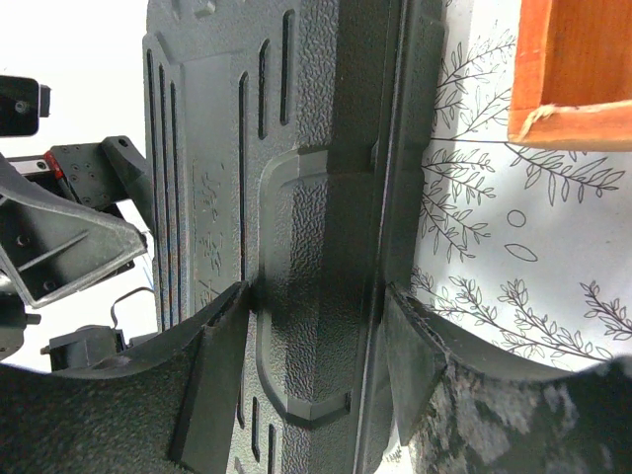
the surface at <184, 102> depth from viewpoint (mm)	170
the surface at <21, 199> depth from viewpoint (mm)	207
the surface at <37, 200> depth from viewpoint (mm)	208
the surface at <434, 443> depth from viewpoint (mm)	83
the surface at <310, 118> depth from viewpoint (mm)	113
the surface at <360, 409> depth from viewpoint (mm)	145
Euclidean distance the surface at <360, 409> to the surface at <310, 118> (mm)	106
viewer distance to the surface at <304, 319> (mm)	124
